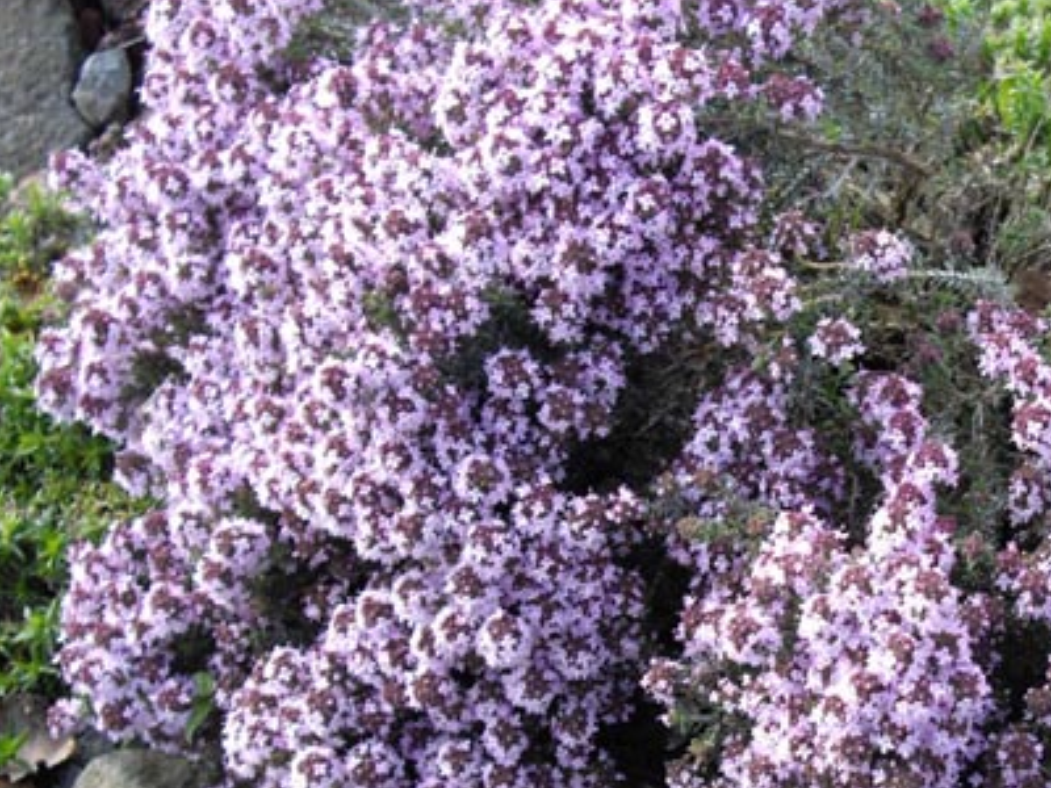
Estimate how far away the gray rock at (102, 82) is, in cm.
121.0
